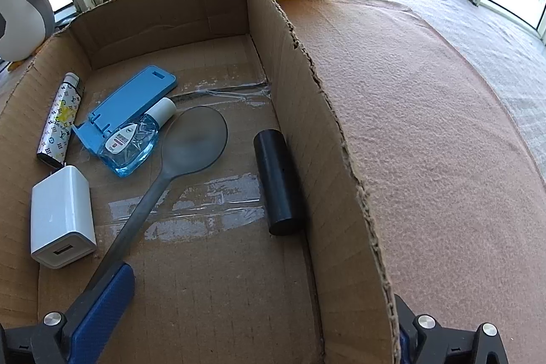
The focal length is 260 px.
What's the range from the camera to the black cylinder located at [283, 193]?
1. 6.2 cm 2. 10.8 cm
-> 2. 10.8 cm
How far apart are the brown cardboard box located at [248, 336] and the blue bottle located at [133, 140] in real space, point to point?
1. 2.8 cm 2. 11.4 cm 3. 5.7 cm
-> 2. 11.4 cm
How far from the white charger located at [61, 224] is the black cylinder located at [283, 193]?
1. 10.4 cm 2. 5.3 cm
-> 1. 10.4 cm
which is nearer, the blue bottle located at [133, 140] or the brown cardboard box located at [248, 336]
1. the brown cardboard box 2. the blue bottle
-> 1. the brown cardboard box
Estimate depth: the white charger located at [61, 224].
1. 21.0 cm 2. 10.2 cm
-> 2. 10.2 cm
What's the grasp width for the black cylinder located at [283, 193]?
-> 1.7 cm.
